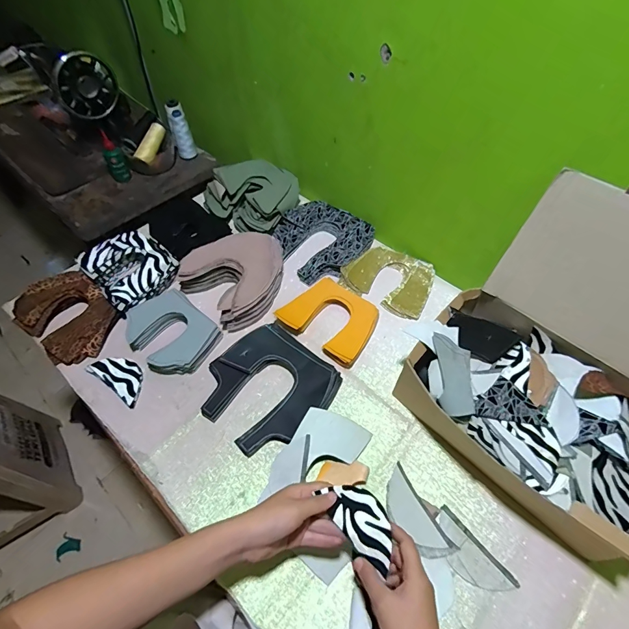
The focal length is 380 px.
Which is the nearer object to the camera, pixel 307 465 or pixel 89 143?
pixel 307 465

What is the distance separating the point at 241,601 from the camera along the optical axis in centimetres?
44.4

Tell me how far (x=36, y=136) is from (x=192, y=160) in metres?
0.426

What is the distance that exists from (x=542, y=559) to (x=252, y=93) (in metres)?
0.934

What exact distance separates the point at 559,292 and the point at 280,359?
0.413 meters

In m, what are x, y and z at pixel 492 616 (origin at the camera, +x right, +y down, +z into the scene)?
(0.205, 0.347, 0.434)

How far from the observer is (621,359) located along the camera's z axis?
0.487 meters

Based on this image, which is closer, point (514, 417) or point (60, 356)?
point (514, 417)

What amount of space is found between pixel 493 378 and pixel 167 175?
33.72 inches

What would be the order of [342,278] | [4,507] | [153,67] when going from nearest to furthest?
[342,278] → [153,67] → [4,507]

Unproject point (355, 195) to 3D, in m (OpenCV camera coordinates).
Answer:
(0.084, -0.245, 0.775)

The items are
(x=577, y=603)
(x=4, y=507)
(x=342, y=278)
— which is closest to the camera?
(x=577, y=603)

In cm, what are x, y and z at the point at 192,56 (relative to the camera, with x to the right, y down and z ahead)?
(-28.8, -60.6, 88.5)

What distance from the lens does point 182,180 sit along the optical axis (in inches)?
36.05

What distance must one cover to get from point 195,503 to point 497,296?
52.1 centimetres

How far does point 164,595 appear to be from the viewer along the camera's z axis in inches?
13.67

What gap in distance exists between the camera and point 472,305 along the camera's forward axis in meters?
0.612

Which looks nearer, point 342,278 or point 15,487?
point 342,278

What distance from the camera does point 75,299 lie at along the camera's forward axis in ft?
2.300

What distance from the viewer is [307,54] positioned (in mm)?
643

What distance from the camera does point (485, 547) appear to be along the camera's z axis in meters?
0.474

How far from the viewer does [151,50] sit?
0.933 metres

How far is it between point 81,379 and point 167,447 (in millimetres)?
199
